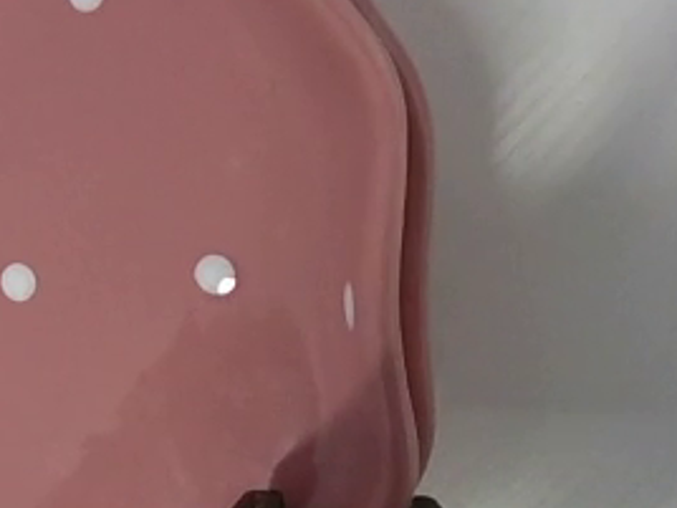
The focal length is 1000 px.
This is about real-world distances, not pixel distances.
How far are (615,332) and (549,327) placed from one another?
1.0 centimetres

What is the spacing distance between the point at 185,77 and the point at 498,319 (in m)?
0.062

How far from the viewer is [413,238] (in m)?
0.150

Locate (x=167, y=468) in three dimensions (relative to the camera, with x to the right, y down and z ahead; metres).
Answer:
(-0.027, 0.034, 0.155)

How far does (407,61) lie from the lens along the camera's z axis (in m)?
0.158

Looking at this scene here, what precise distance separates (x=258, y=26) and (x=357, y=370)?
0.051 meters

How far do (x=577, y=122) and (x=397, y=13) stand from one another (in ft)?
0.108

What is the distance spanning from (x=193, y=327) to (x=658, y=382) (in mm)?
74

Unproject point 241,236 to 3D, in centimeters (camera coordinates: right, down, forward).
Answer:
(-1.4, -0.2, 15.0)

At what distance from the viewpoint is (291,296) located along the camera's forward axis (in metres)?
0.149

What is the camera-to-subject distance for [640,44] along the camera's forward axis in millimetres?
153

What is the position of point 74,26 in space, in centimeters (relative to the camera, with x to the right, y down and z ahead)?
(-4.0, -3.4, 15.4)

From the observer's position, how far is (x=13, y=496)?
16.3 cm

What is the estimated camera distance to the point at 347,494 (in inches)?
5.65

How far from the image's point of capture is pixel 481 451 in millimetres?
167

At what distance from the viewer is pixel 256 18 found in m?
0.148

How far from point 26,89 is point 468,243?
0.073m

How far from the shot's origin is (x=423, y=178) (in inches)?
6.11
